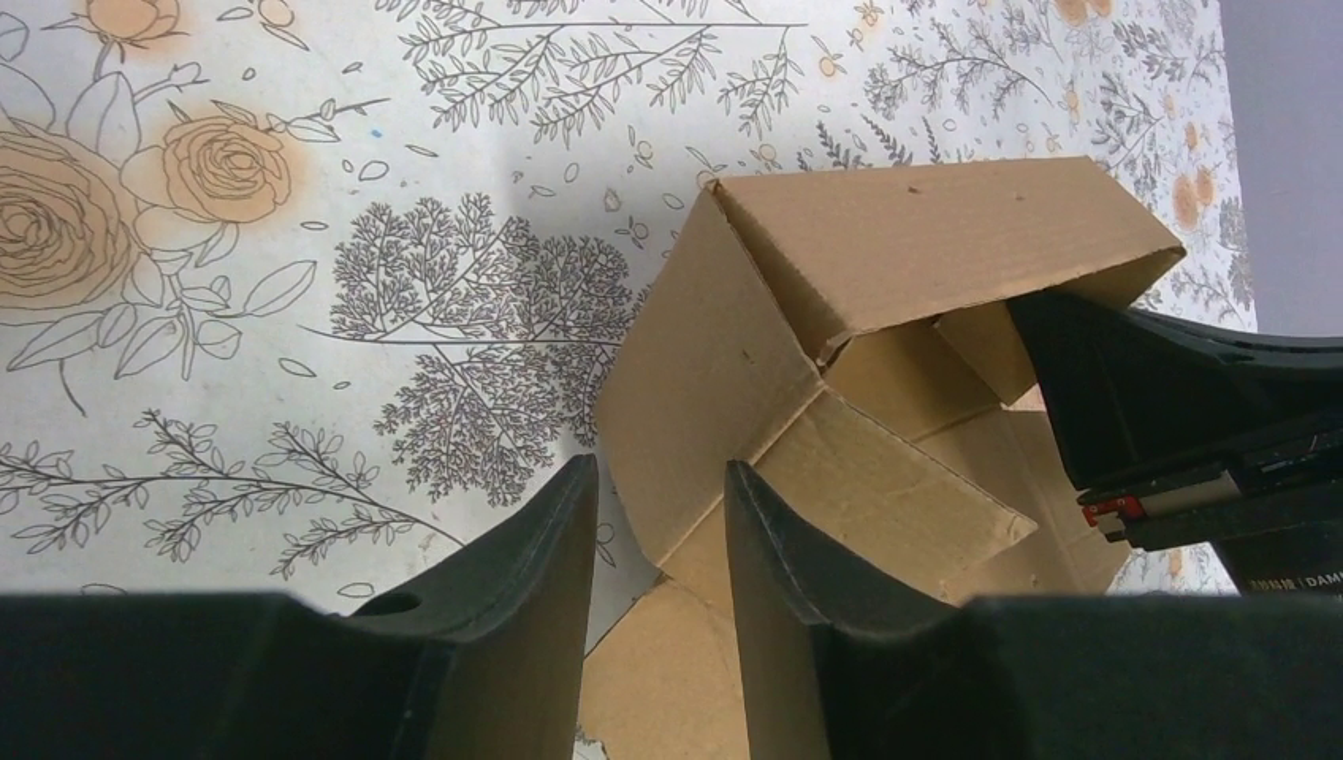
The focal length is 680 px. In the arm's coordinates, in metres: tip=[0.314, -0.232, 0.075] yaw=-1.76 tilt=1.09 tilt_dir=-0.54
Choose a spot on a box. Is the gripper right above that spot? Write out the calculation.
Box: pixel (822, 360)
Going straight down, the gripper lands at: (542, 468)
Offset right in the image: about 0.013 m
Offset up in the image: about 0.022 m
Image right, in the arm's axes = (cos(yaw), sin(yaw)) = (cos(-1.76), sin(-1.76)) = (-0.188, -0.982)
Image up, in the arm's axes = (-sin(yaw), cos(yaw)) = (0.982, -0.188)
Move = offset right * image right + offset up * image up = 0.013 * (-0.188, -0.982) + 0.022 * (0.982, -0.188) = (0.019, -0.017) m
New position = tip + move = (0.314, -0.232) + (0.019, -0.017) = (0.333, -0.249) m
Distance to move = sqrt(0.019^2 + (-0.017)^2) = 0.025 m
Lined up (within 0.02 m)? 0.025 >= 0.02, so no
